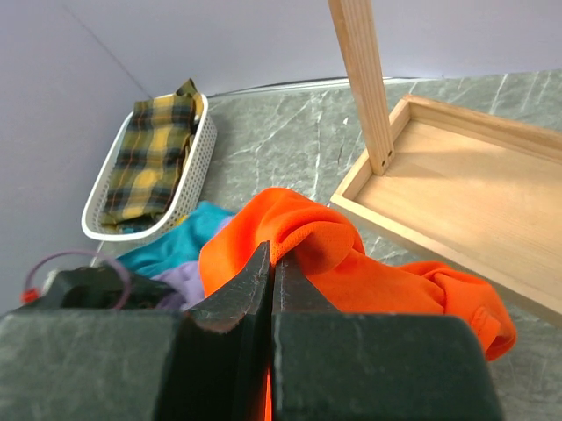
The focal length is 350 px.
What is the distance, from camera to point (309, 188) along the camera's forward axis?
0.637 m

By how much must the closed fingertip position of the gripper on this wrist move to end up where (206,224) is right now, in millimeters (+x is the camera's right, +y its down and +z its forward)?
(-142, 11, 481)

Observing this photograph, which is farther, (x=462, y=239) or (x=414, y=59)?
(x=414, y=59)

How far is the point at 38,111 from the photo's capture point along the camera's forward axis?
685mm

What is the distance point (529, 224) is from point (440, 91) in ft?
0.957

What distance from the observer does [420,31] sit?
59.8 cm

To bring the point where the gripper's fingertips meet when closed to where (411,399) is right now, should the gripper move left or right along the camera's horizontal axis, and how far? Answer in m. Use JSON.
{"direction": "right", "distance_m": 0.016}

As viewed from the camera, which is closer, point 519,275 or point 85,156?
point 519,275

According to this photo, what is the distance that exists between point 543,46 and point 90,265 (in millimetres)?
976

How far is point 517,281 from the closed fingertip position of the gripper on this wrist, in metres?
0.382

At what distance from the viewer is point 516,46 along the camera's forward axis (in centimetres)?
56.6

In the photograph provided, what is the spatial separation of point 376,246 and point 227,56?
1.769ft

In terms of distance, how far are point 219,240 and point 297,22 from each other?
1.997 ft

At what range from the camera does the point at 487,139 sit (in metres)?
0.540

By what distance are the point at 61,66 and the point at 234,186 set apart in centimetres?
45.0

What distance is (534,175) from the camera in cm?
49.8

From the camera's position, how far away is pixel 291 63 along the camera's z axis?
2.471 ft

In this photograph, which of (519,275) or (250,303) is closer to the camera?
(250,303)

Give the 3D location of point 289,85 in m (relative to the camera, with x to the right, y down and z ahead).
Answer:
(0.004, -0.286, 0.797)

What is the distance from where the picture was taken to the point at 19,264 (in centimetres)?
66.6

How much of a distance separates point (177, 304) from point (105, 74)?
616 mm

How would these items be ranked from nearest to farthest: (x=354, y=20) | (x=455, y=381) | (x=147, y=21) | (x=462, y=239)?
1. (x=455, y=381)
2. (x=354, y=20)
3. (x=462, y=239)
4. (x=147, y=21)

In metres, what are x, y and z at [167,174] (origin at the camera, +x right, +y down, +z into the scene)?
(-0.245, -0.071, 0.699)

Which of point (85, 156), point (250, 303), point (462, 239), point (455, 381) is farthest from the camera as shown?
point (85, 156)

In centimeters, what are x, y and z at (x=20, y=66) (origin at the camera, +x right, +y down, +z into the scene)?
(-51.2, -27.4, 65.4)

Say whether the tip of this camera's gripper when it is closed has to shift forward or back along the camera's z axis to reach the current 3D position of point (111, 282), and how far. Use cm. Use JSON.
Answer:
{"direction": "forward", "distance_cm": 24.6}

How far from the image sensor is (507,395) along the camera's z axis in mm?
400
